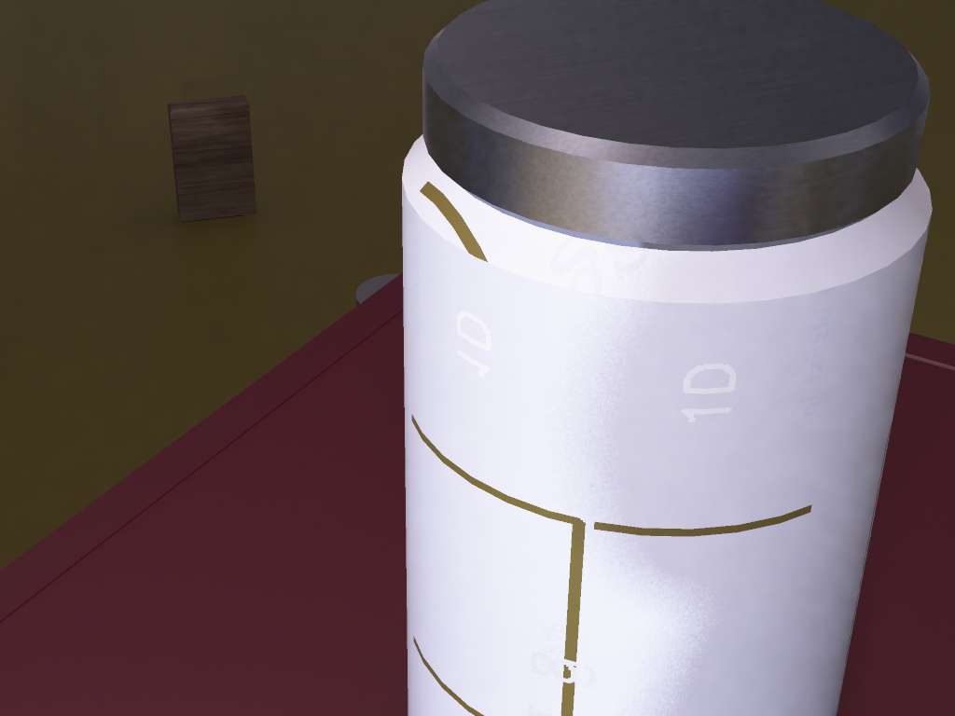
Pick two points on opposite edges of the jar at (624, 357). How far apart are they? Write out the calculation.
True size ≈ 7.7 cm
Edge pixels: (404, 357), (904, 357)
Size in pixels = 904 - 404 = 500 px
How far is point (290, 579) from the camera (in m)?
0.345
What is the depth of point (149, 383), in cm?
251.4
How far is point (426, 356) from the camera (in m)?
0.234
